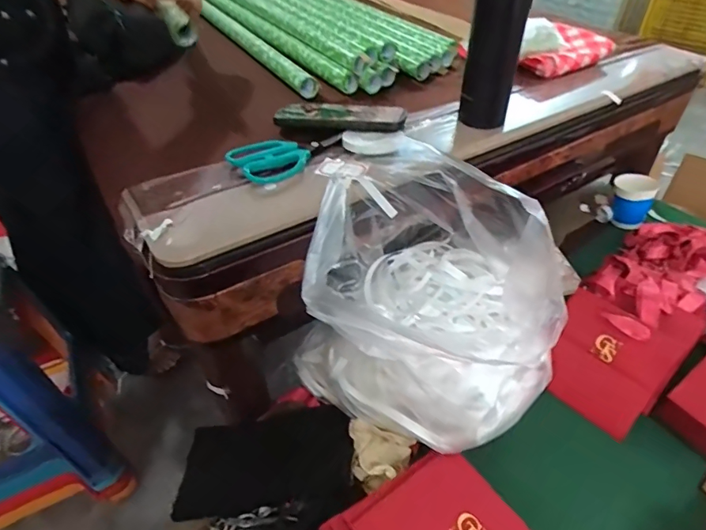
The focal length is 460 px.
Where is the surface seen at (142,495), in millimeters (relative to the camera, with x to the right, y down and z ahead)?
(-451, 496, 1014)

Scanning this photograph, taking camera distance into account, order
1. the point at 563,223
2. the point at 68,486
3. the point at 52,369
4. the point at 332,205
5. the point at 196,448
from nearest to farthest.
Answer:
the point at 332,205
the point at 196,448
the point at 563,223
the point at 68,486
the point at 52,369

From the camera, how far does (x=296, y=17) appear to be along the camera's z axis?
0.783m

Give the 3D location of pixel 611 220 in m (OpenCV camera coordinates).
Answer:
(0.479, -0.083, 0.828)

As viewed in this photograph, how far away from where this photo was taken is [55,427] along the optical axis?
2.773ft

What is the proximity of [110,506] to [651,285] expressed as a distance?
1.098 metres

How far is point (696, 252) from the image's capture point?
703 mm

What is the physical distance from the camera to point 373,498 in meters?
0.447

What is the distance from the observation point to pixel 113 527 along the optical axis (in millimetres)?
961

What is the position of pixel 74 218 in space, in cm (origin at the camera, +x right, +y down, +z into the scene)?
(-49.9, -8.3, 85.3)

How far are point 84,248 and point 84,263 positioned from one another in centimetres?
4.0

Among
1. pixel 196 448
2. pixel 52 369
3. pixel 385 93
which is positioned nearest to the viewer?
pixel 196 448

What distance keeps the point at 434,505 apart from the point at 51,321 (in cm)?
95.2

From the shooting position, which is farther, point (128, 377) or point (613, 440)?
point (128, 377)

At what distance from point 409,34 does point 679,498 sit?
0.761 metres

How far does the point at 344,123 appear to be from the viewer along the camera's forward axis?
554mm

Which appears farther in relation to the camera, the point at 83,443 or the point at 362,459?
the point at 83,443

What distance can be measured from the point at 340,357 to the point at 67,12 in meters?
0.739

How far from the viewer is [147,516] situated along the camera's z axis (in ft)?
3.206

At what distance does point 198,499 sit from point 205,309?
0.721ft

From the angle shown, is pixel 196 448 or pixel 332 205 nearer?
pixel 332 205

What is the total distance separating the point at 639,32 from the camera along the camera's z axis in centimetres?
228.9

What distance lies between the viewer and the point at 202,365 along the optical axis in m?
1.266
